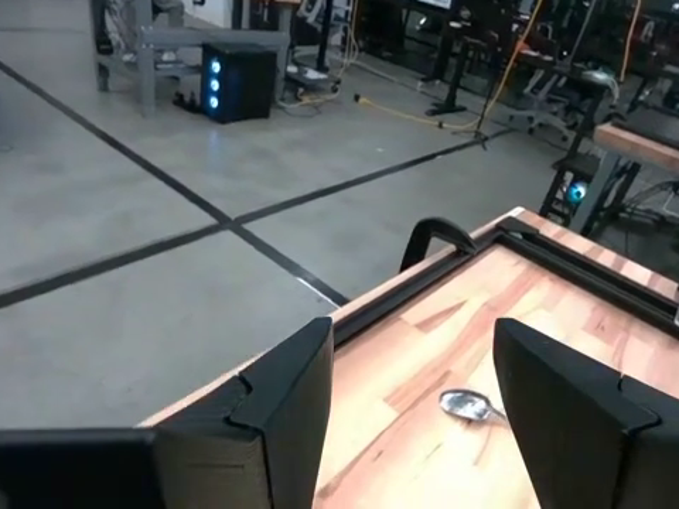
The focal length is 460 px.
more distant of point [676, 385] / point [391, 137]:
Point [391, 137].
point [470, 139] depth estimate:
4.08m.
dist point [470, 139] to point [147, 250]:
3.08m.
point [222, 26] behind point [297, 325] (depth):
1.68m.
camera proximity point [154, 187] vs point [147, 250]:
Point [147, 250].
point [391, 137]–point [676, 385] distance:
3.36m.
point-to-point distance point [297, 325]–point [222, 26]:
2.65m.
